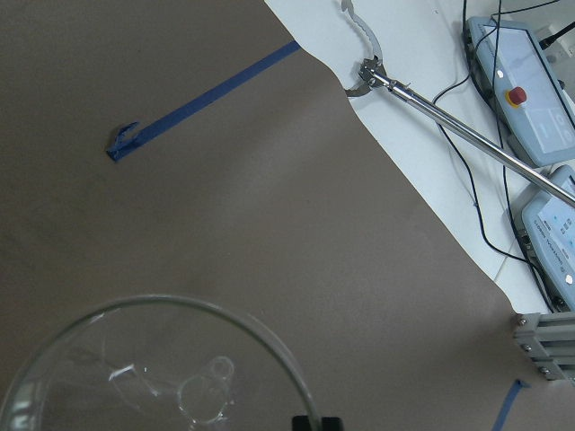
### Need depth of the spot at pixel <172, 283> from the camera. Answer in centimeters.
Somewhere near 28.3 cm.

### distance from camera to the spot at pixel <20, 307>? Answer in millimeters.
238 mm or so.

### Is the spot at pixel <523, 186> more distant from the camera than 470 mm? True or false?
True

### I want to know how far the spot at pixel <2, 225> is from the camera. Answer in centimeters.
It's roughly 24.6 cm from the lens.

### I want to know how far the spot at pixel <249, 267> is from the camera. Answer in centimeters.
31.4 cm or so.

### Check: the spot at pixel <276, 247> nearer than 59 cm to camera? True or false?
True

